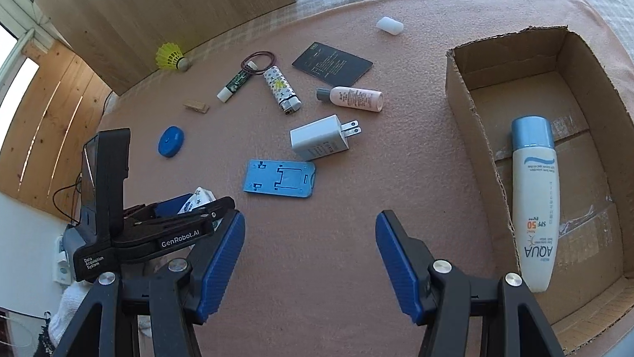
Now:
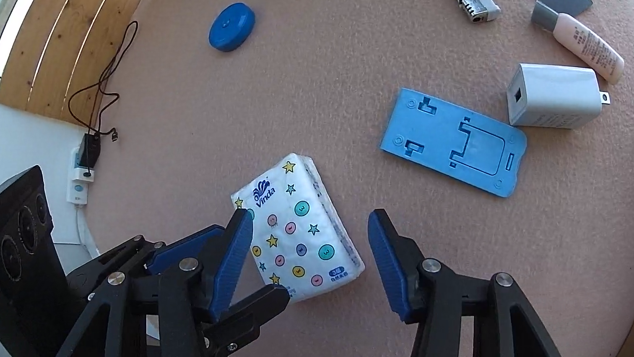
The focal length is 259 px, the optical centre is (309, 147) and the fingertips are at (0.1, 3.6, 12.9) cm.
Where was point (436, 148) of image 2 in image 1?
[267, 184]
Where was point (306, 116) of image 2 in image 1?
[212, 185]
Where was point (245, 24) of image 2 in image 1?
[178, 139]
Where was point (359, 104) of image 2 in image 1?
[235, 173]
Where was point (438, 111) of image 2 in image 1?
[267, 166]
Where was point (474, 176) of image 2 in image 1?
[287, 191]
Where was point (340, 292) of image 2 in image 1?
[238, 272]
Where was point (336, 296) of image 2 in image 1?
[237, 275]
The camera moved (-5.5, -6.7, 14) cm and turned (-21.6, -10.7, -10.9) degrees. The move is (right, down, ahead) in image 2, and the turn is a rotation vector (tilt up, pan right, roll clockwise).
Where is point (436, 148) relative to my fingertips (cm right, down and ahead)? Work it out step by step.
Same point in image 1: (267, 184)
Lens distortion: too large to triangulate
Estimated depth ≈ 12.1 cm
Right of the camera ≈ 6.5 cm
Down from the camera ≈ 0.1 cm
From the fingertips = (right, down, depth) - fingertips = (6.5, 0.1, 12.1) - (0.1, 3.6, 12.9) = (6.4, -3.5, -0.8) cm
If I closed now, would that point be between the fingertips? no
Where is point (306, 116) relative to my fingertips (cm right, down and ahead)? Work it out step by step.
Same point in image 1: (212, 185)
Lens distortion: small
Without the rotation = (212, 185) rotated by (21.6, 10.7, 10.9) degrees = (267, 73)
Parallax in y = 73 - 116 = -43 px
Pixels from centre = 73 - 147 = -74 px
Depth = (focal length × move down - pixels from centre × move ahead) / parallax = (259 × (-6.7) - (-74) × 14) / (-43) = (-1735.3 - (-1036)) / (-43) = -699.3 / (-43) = 16.3 cm
Right of the camera = (x - centre x) × depth / focal length = (306 - 309) × 16.3 / 259 = -0.2 cm
Down from the camera = (y - centre y) × depth / focal length = (116 - 147) × 16.3 / 259 = -2.0 cm
From the fingertips = (right, down, depth) - fingertips = (-0.2, -2.0, 16.3) - (0.1, 3.6, 12.9) = (-0.3, -5.6, 3.4) cm
If I closed now, would that point be between the fingertips? no
